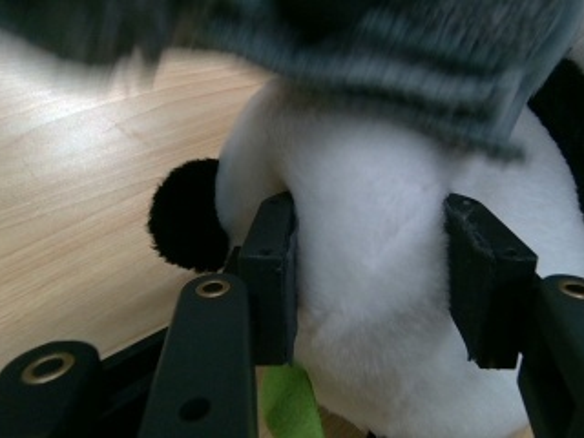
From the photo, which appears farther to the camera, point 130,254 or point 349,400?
point 130,254

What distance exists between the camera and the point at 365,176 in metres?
0.111

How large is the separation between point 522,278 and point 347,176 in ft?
0.176

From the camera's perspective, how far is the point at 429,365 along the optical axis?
0.093m

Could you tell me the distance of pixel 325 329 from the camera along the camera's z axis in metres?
0.096

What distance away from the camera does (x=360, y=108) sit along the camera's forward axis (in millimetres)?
113

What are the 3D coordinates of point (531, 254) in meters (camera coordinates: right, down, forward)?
(0.045, 0.007, 0.069)

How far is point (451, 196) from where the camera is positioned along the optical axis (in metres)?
0.101

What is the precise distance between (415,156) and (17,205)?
0.576 ft

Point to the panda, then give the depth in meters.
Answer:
[380, 265], 0.094 meters

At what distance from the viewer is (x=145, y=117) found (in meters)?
0.241

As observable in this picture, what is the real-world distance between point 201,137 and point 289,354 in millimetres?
180

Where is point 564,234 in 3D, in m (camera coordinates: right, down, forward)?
(0.081, 0.005, 0.110)

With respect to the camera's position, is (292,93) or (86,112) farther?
(86,112)

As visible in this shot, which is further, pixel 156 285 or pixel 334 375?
pixel 156 285

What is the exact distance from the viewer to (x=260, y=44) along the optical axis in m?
0.098

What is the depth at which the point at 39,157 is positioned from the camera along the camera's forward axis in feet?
0.679

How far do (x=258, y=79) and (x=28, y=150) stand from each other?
15.0 cm
